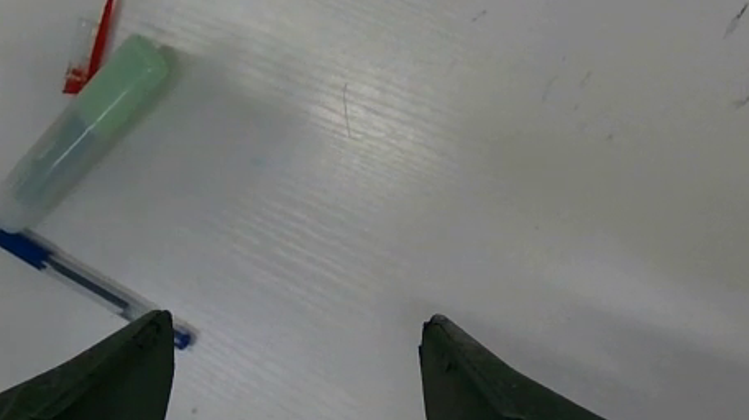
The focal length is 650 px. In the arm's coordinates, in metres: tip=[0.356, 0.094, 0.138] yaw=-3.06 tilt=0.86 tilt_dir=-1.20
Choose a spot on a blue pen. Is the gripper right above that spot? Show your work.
Blue pen: pixel (22, 245)
Going straight down, the gripper lands at: (399, 276)
Offset right in the picture ≈ -0.185 m
Offset up in the picture ≈ 0.009 m
Picture right, in the arm's axes = (cos(yaw), sin(yaw)) = (cos(-3.06), sin(-3.06)) = (-0.997, -0.082)
Picture up, in the arm's axes = (-sin(yaw), cos(yaw)) = (0.082, -0.997)
Move = offset right · picture right + offset up · picture up = -0.185 · (-0.997, -0.082) + 0.009 · (0.082, -0.997) = (0.185, 0.006) m
Target = tip + move = (0.356, 0.094) + (0.185, 0.006) = (0.541, 0.100) m
Length of the move = √(0.185² + 0.006²) = 0.185 m
Lined up (within 0.02 m)? 0.185 ≥ 0.02, so no
